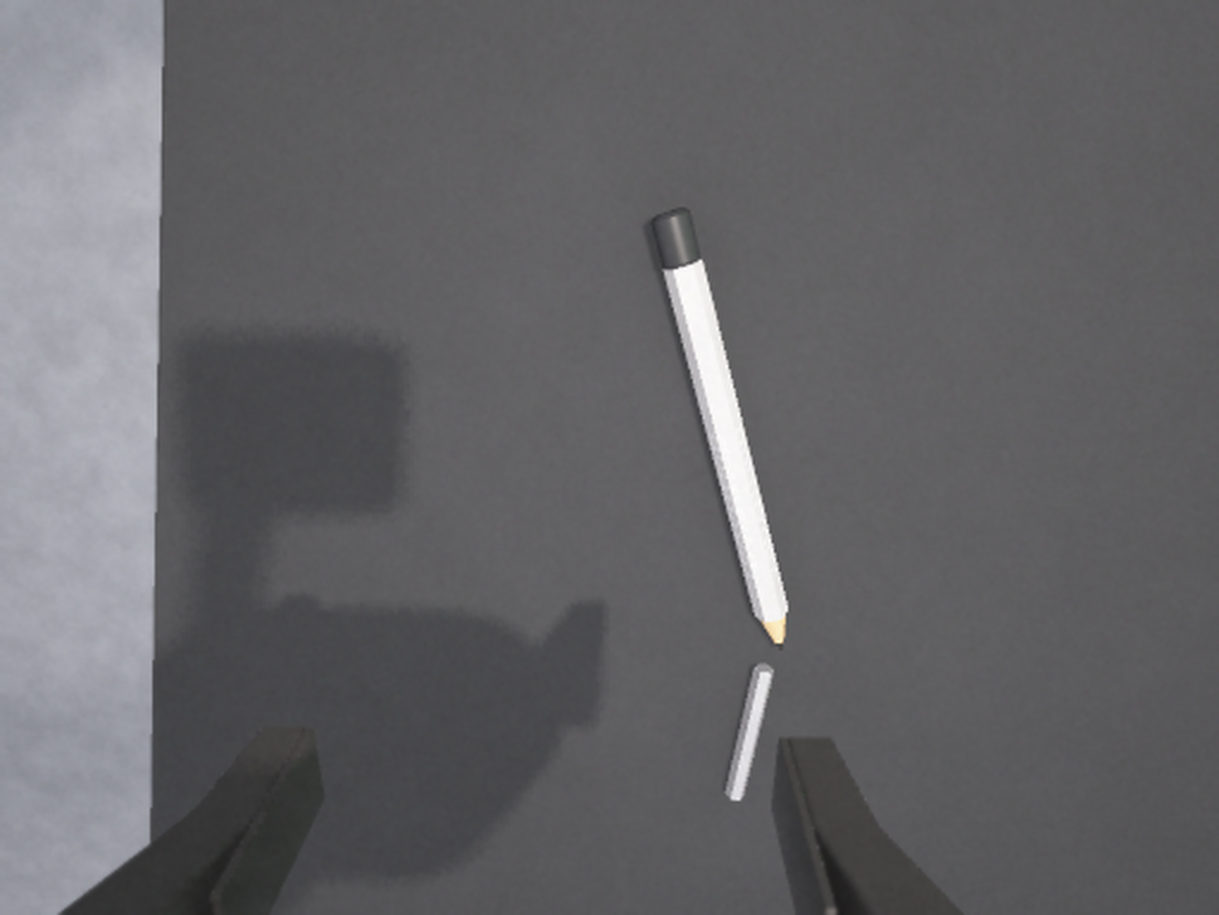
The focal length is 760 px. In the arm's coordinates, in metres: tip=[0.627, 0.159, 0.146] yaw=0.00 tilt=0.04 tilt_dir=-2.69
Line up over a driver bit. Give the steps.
Driver bit: at (748, 730)
Where the gripper would land: (599, 470)
Offset right in the picture ≈ 0.047 m
Offset up in the picture ≈ -0.085 m
Picture right, in the arm's axes = (cos(yaw), sin(yaw)) = (cos(0.00), sin(0.00)) = (1.000, 0.000)
Picture up, in the arm's axes = (-sin(yaw), cos(yaw)) = (0.000, 1.000)
Move = offset right · picture right + offset up · picture up = 0.047 · (1.000, 0.000) + (-0.085) · (0.000, 1.000) = (0.047, -0.085) m
Goal = tip + move = (0.627, 0.159) + (0.047, -0.085) = (0.674, 0.074) m
Length of the move = √(0.047² + (-0.085)²) = 0.097 m
Lined up before the move (within 0.02 m)? 0.097 ≥ 0.02, so no
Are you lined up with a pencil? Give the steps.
Pencil: at (720, 413)
Where the gripper would land: (599, 470)
Offset right in the picture ≈ 0.032 m
Offset up in the picture ≈ 0.021 m
Picture right, in the arm's axes = (cos(yaw), sin(yaw)) = (cos(0.00), sin(0.00)) = (1.000, 0.000)
Picture up, in the arm's axes = (-sin(yaw), cos(yaw)) = (0.000, 1.000)
Move = offset right · picture right + offset up · picture up = 0.032 · (1.000, 0.000) + 0.021 · (0.000, 1.000) = (0.032, 0.021) m
Goal = tip + move = (0.627, 0.159) + (0.032, 0.021) = (0.659, 0.180) m
Length of the move = √(0.032² + 0.021²) = 0.038 m
Lined up (within 0.02 m)? 0.038 ≥ 0.02, so no
